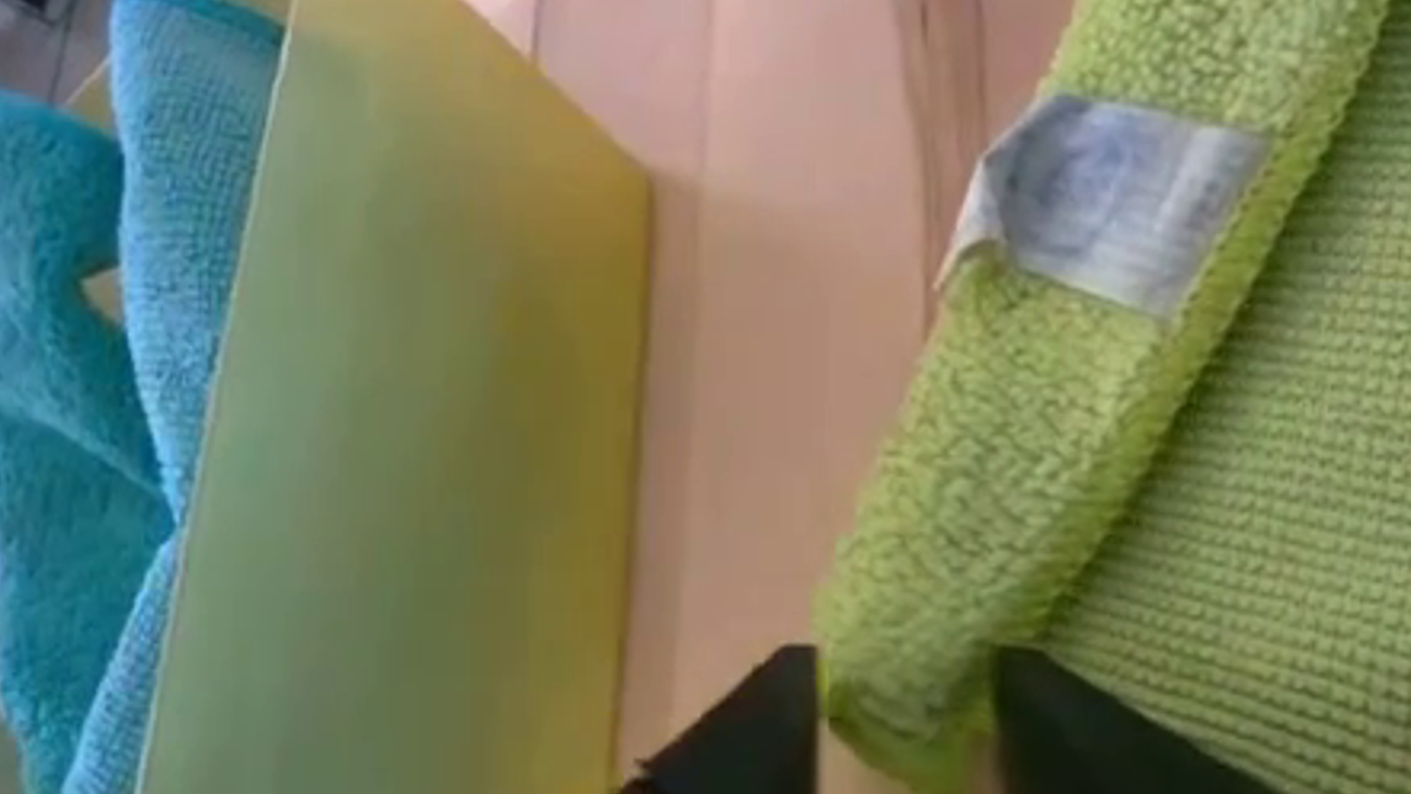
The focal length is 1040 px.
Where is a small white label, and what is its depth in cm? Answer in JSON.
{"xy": [1105, 190], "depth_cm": 10.4}
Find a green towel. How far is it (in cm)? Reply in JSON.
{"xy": [1227, 20], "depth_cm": 9.9}
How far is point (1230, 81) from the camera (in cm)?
9.8
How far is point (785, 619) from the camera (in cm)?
14.1
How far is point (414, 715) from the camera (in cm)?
13.8
